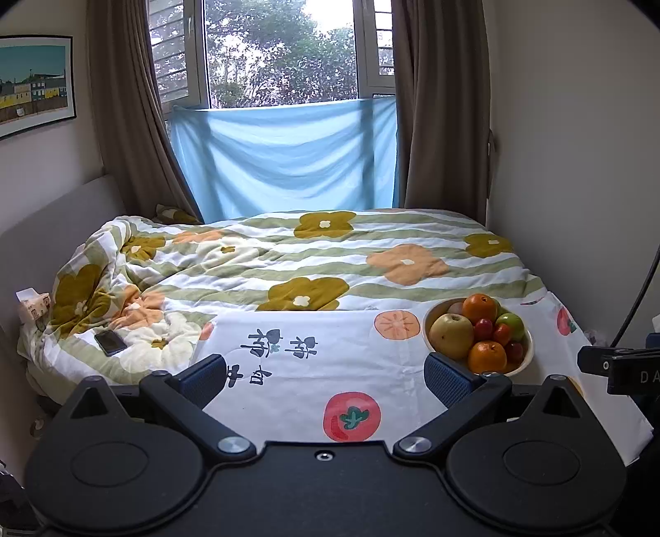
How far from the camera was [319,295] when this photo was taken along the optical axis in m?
0.953

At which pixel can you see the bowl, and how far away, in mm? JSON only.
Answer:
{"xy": [524, 364], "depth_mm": 389}

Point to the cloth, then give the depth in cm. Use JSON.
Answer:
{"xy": [309, 372], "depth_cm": 46.3}

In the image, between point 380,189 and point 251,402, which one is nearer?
point 251,402

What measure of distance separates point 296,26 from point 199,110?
0.743 metres

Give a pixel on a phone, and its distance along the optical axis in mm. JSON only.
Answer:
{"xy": [109, 342], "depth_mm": 793}

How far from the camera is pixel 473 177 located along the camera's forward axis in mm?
1501

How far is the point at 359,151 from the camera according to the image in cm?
163.9

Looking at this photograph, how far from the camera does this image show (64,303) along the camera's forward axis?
80.2 cm

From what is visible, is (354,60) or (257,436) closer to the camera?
(257,436)

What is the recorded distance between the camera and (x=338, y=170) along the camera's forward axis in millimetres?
1692

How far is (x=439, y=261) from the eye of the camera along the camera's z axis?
1088mm

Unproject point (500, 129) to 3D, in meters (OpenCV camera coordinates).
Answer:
(0.888, -0.796, 1.227)

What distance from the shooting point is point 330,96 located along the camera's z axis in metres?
1.477

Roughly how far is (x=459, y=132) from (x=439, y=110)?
18.0 cm

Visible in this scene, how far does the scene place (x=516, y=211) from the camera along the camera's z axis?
1.248 meters

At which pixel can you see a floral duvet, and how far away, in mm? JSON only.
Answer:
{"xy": [330, 256], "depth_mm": 1157}

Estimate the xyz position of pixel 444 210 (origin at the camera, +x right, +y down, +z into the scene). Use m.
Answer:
(0.637, -0.407, 1.528)

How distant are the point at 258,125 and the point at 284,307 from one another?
1174mm

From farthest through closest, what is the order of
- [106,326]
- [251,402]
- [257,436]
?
1. [106,326]
2. [251,402]
3. [257,436]

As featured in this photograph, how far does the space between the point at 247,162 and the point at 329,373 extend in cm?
153.5
